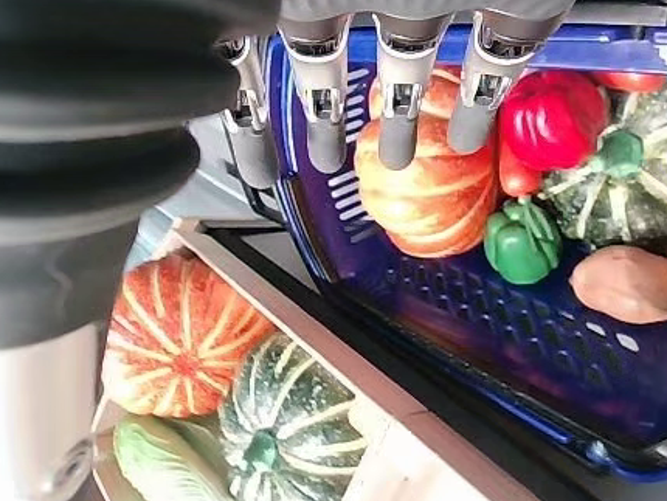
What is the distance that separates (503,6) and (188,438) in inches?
24.73

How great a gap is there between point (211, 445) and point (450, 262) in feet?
1.224

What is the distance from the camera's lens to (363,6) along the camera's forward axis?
0.327ft

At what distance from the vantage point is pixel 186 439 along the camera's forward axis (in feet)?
2.011

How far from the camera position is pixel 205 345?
23.47 inches

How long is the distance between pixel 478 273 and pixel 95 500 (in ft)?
2.047

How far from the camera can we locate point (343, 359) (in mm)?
462

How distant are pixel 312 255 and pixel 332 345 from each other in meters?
0.136

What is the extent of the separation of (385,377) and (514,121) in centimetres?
25.2

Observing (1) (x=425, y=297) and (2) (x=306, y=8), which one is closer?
(2) (x=306, y=8)

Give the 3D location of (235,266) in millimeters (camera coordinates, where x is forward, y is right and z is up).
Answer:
(610, -121, -21)

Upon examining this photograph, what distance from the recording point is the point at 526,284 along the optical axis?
1.667 ft

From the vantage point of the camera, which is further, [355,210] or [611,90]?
[355,210]

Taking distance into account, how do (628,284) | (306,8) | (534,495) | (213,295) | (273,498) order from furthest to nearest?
1. (213,295)
2. (273,498)
3. (628,284)
4. (534,495)
5. (306,8)

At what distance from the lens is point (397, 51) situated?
0.435 feet

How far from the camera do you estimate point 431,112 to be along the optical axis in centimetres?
44.6

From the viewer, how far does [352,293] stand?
557 mm

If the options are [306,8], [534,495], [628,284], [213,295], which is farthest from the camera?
[213,295]

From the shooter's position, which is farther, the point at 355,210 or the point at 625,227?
the point at 355,210

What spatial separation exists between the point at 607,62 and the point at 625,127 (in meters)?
0.216

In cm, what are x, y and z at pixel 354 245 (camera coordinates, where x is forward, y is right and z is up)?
(60.1, 2.7, 0.4)

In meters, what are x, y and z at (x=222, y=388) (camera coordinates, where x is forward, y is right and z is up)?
(0.624, -0.141, -0.179)

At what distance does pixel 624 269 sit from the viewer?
16.47 inches
